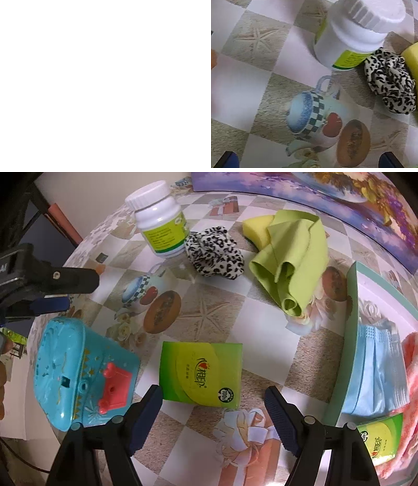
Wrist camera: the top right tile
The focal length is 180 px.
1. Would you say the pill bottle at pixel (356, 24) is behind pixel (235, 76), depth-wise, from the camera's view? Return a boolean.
False
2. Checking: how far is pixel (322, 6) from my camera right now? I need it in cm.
23.6 cm.
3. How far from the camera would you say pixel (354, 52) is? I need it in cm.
15.7 cm.
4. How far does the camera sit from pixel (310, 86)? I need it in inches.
7.7 in.
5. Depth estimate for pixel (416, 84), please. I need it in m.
0.225 m.
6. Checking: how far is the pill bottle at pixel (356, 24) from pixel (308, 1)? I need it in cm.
12.6 cm.
